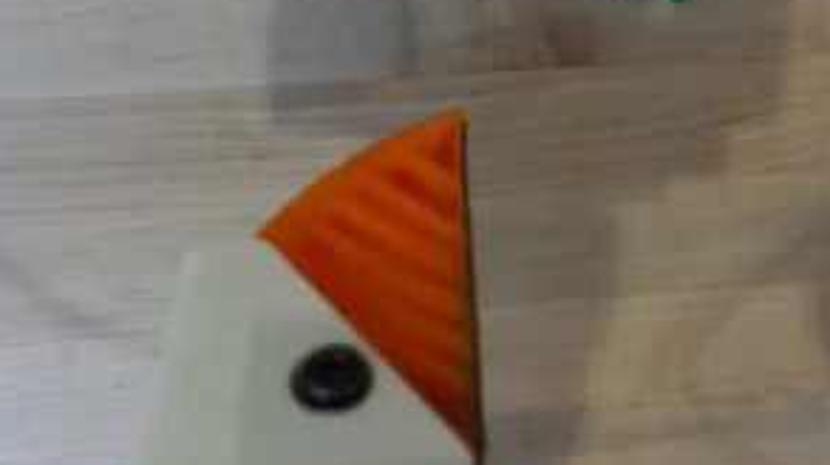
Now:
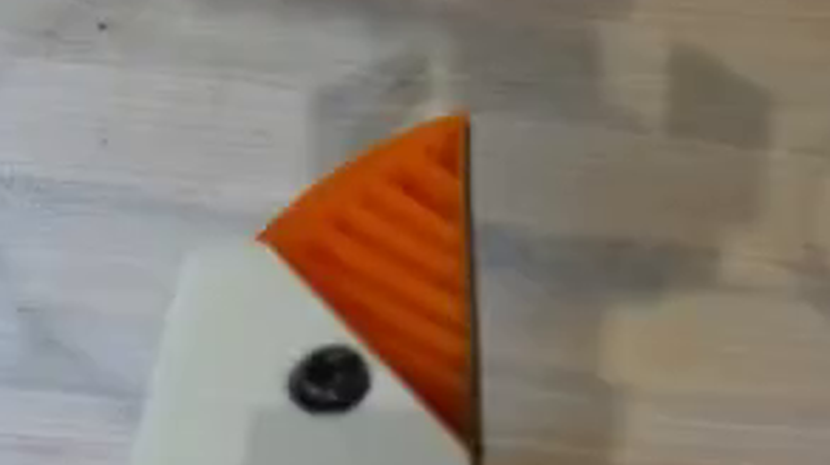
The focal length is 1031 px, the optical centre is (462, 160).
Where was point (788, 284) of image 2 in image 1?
[713, 424]
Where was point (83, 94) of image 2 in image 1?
out of view
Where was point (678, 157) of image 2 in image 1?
[578, 322]
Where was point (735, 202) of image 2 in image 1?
[645, 355]
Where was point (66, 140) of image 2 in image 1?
out of view
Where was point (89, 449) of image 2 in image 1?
out of view
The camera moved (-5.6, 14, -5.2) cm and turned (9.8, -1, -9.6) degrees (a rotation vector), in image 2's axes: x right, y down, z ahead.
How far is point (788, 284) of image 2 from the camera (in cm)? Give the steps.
Match in image 1: (713, 424)
Lens distortion: small
Corrected for the turn = (713, 424) rotated by (-9.8, 1, 9.6) degrees = (683, 667)
Shift in y = 667 - 284 = 383 px
Pixels from centre = 667 - 160 = 507 px
Depth = (focal length * move down - pixels from centre * move ahead) / shift = (1031 * 14 - 507 * (-5.2)) / 383 = (14434 - (-2636.4)) / 383 = 17070.4 / 383 = 44.6 cm
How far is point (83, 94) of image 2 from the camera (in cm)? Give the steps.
Match in image 1: out of view, so can't triangulate
Estimated depth ~ 42.0 cm
